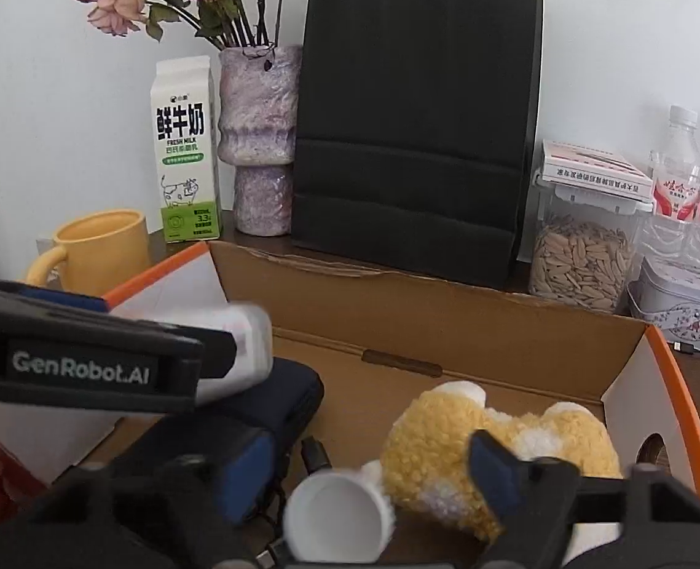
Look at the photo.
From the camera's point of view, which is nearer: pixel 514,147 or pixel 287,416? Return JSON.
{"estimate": "pixel 287,416"}
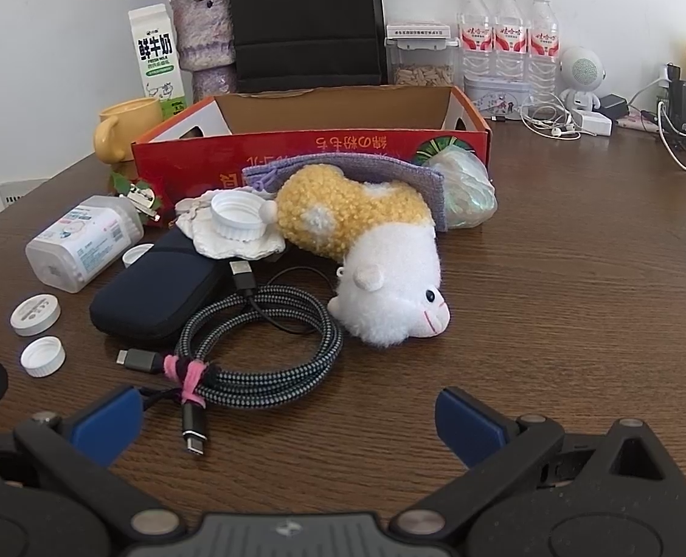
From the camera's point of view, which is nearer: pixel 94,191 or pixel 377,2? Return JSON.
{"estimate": "pixel 94,191"}
